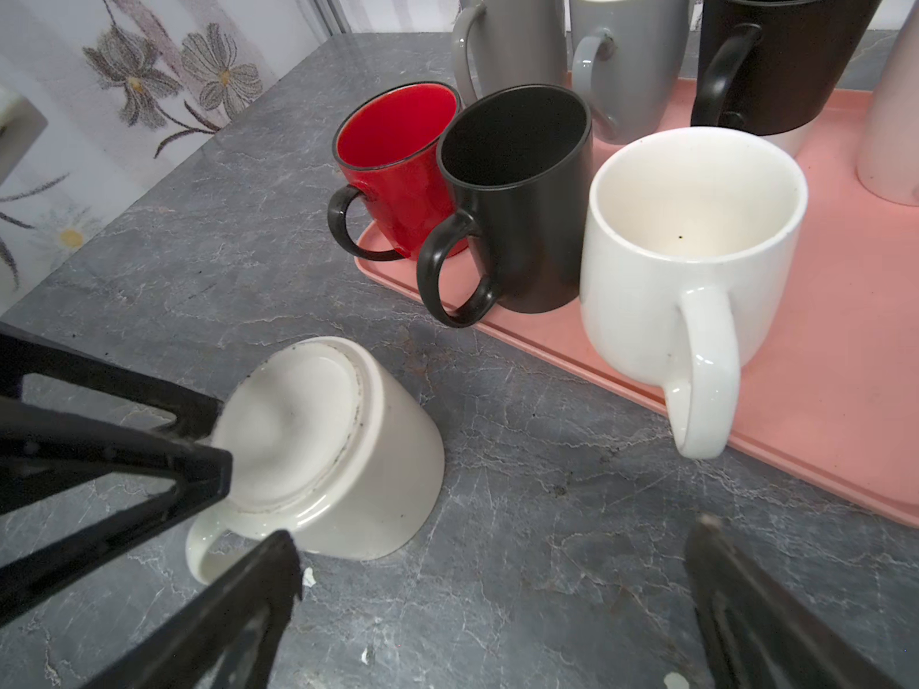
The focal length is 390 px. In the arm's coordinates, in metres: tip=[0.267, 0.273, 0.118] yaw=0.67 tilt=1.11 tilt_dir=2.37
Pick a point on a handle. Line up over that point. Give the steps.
Handle: pixel (458, 225)
Going straight down, the gripper lands at: (549, 590)
Gap right in the picture ~ -0.019 m
Gap up in the picture ~ 0.142 m
Picture right, in the arm's axes = (cos(yaw), sin(yaw)) = (cos(0.67), sin(0.67)) = (0.784, 0.621)
Picture up, in the arm's axes = (-sin(yaw), cos(yaw)) = (-0.621, 0.784)
Move = gap right * picture right + gap up * picture up = -0.019 * (0.784, 0.621) + 0.142 * (-0.621, 0.784) = (-0.103, 0.100) m
Goal = tip + move = (0.267, 0.273) + (-0.103, 0.100) = (0.164, 0.373) m
Length of the move = sqrt((-0.103)**2 + 0.100**2) = 0.144 m
Lined up before moving (within 0.02 m)? 0.144 >= 0.02, so no
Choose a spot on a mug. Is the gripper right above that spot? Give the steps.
Mug: pixel (697, 209)
Going straight down, the gripper lands at: (549, 590)
Gap right in the picture ~ 0.098 m
Gap up in the picture ~ 0.147 m
Picture right, in the arm's axes = (cos(yaw), sin(yaw)) = (cos(0.67), sin(0.67)) = (0.784, 0.621)
Picture up, in the arm's axes = (-sin(yaw), cos(yaw)) = (-0.621, 0.784)
Move = gap right * picture right + gap up * picture up = 0.098 * (0.784, 0.621) + 0.147 * (-0.621, 0.784) = (-0.014, 0.176) m
Goal = tip + move = (0.267, 0.273) + (-0.014, 0.176) = (0.253, 0.449) m
Length of the move = sqrt((-0.014)**2 + 0.176**2) = 0.177 m
Lined up (within 0.02 m)? 0.177 >= 0.02, so no
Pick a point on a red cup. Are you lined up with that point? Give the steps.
Red cup: pixel (385, 142)
Going straight down, the gripper lands at: (549, 590)
Gap right in the picture ~ -0.085 m
Gap up in the picture ~ 0.263 m
Picture right, in the arm's axes = (cos(yaw), sin(yaw)) = (cos(0.67), sin(0.67)) = (0.784, 0.621)
Picture up, in the arm's axes = (-sin(yaw), cos(yaw)) = (-0.621, 0.784)
Move = gap right * picture right + gap up * picture up = -0.085 * (0.784, 0.621) + 0.263 * (-0.621, 0.784) = (-0.230, 0.153) m
Goal = tip + move = (0.267, 0.273) + (-0.230, 0.153) = (0.037, 0.426) m
Length of the move = sqrt((-0.230)**2 + 0.153**2) = 0.276 m
Lined up (within 0.02 m)? 0.276 >= 0.02, so no
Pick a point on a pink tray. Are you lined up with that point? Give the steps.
Pink tray: pixel (885, 382)
Going straight down, the gripper lands at: (549, 590)
Gap right in the picture ~ 0.169 m
Gap up in the picture ~ 0.075 m
Picture right, in the arm's axes = (cos(yaw), sin(yaw)) = (cos(0.67), sin(0.67)) = (0.784, 0.621)
Picture up, in the arm's axes = (-sin(yaw), cos(yaw)) = (-0.621, 0.784)
Move = gap right * picture right + gap up * picture up = 0.169 * (0.784, 0.621) + 0.075 * (-0.621, 0.784) = (0.086, 0.164) m
Goal = tip + move = (0.267, 0.273) + (0.086, 0.164) = (0.353, 0.437) m
Length of the move = sqrt(0.086**2 + 0.164**2) = 0.185 m
Lined up (within 0.02 m)? 0.185 >= 0.02, so no
